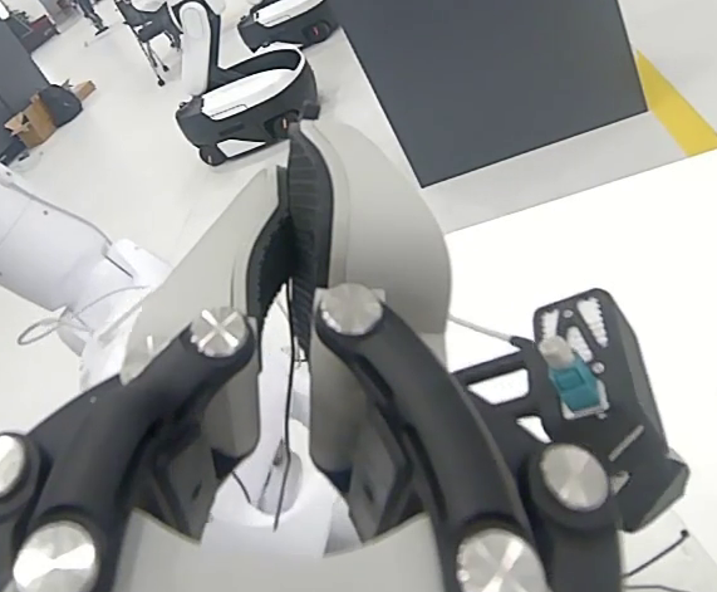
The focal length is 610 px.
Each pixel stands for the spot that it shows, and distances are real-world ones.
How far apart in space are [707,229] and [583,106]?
147.8 cm

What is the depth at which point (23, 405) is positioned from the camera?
6.776 feet

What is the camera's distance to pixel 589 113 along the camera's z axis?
6.520ft

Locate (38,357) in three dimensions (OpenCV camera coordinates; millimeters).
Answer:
(-1182, 246, 2237)

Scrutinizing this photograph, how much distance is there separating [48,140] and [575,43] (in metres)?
3.878

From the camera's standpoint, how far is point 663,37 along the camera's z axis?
2.166m

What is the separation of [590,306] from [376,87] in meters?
1.790

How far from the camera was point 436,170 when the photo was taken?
2.125 metres

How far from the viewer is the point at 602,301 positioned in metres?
0.261

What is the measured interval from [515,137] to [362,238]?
208.2 cm

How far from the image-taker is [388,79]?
1898 mm

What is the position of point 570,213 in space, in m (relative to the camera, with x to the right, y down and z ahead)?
(0.257, -0.103, 0.745)

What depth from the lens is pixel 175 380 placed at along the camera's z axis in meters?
0.084

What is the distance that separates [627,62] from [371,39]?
0.784m

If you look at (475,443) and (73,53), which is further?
(73,53)

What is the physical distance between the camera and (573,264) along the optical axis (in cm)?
69.1

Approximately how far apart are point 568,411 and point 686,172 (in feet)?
1.926

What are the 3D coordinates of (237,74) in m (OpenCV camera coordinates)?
(-0.536, -1.082, 2.791)

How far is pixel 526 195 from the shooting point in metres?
1.930

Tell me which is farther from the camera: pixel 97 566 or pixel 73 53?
pixel 73 53
